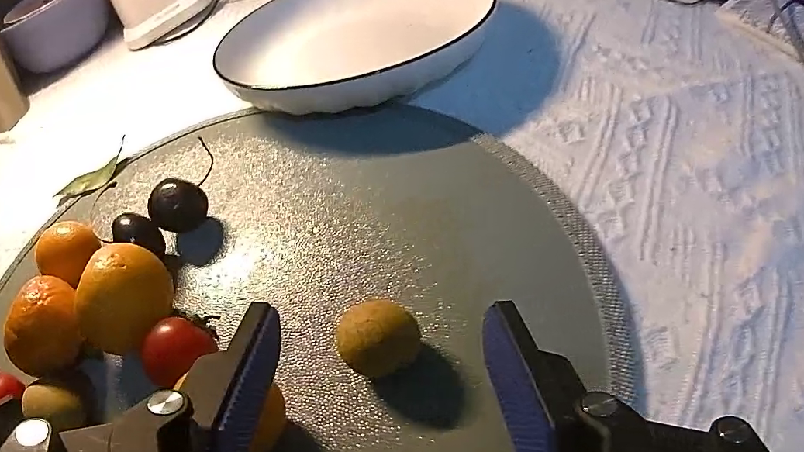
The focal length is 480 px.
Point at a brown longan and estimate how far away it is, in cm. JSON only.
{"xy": [377, 336], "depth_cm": 13.5}
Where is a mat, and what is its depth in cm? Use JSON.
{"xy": [388, 222], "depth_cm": 19.3}
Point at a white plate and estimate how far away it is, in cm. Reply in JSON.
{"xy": [364, 44], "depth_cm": 29.9}
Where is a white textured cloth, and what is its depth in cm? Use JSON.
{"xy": [736, 222], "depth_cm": 15.3}
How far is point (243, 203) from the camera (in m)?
0.220
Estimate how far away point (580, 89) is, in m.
0.232
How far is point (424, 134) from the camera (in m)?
0.228
